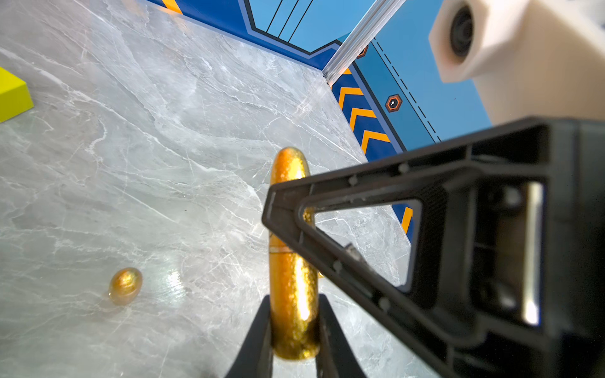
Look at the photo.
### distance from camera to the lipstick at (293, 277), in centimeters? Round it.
About 8 centimeters.

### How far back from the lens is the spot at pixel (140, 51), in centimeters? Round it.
About 30 centimeters.

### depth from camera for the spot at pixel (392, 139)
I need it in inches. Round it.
About 24 inches.

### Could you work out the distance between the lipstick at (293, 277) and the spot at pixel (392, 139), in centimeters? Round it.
About 61 centimeters.

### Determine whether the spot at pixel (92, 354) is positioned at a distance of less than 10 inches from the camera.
Yes.

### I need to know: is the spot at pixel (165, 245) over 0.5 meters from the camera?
No.

